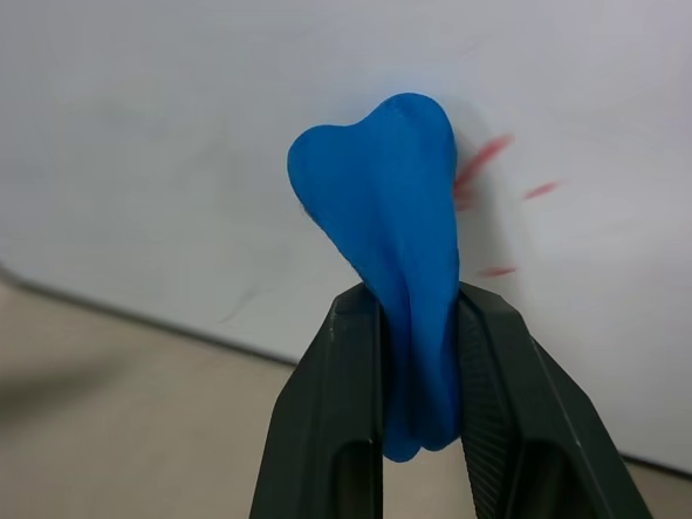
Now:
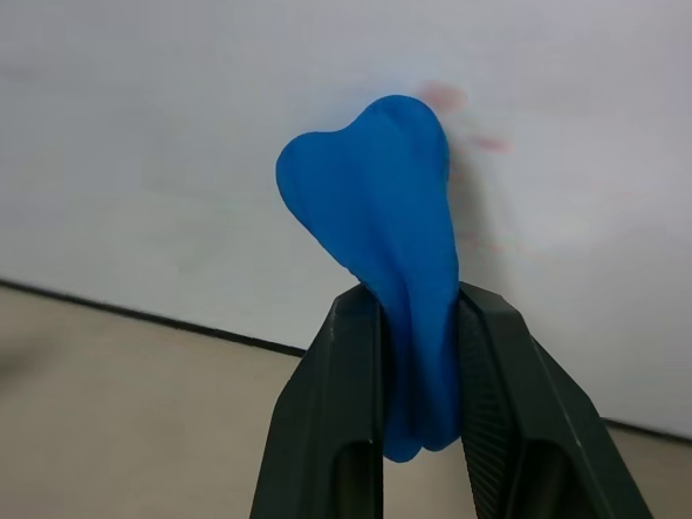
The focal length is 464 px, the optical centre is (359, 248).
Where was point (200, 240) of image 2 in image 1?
[258, 274]
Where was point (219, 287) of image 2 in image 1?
[271, 316]
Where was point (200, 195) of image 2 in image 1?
[261, 234]
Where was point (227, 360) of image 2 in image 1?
[274, 382]
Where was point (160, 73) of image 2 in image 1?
[236, 132]
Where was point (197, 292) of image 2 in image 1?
[250, 319]
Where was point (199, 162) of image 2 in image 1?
[263, 206]
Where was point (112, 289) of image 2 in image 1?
[175, 314]
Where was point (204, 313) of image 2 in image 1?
[255, 338]
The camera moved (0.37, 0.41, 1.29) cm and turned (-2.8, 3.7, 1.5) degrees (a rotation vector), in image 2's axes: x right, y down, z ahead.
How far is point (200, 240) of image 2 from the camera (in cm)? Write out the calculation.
Match in image 1: (258, 274)
Lens distortion: small
Without the rotation = (258, 274) rotated by (2.8, -3.7, -1.5) degrees = (227, 255)
Disparity in x = 227 − 200 = 27 px
Pixels from centre = 227 − 359 = -132 px
Depth = (focal length × move right − pixels from centre × move ahead) ÷ disparity = (464 × 0.37 − (-132) × 1.29) ÷ 27 = (171.68 − (-170.28)) ÷ 27 = 341.96 ÷ 27 = 12.7 cm
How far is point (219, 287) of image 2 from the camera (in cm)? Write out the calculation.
Match in image 1: (271, 316)
Lens distortion: small
Without the rotation = (271, 316) rotated by (2.8, -3.7, -1.5) degrees = (242, 296)
Disparity in x = 242 − 219 = 23 px
Pixels from centre = 242 − 359 = -117 px
Depth = (focal length × move right − pixels from centre × move ahead) ÷ disparity = (464 × 0.37 − (-117) × 1.29) ÷ 23 = (171.68 − (-150.93)) ÷ 23 = 322.61 ÷ 23 = 14.0 cm
